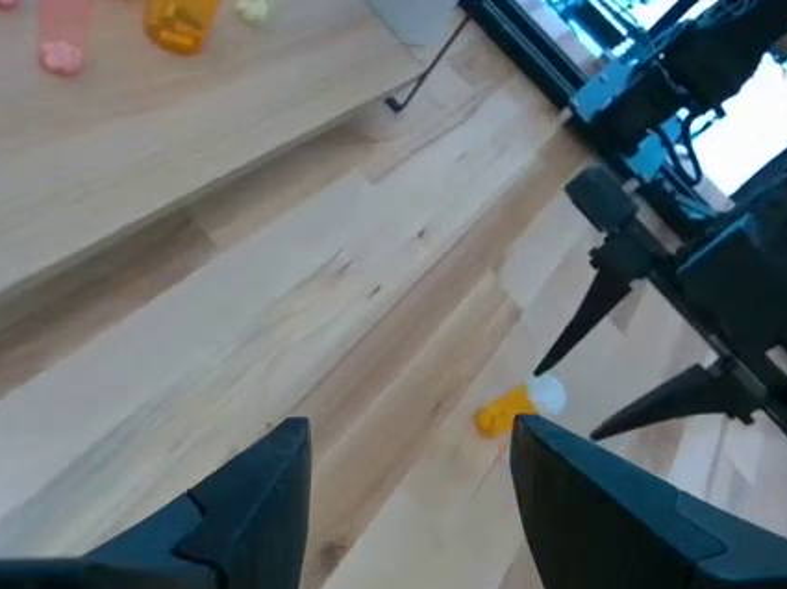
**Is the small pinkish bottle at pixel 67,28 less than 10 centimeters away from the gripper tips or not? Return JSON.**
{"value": false}

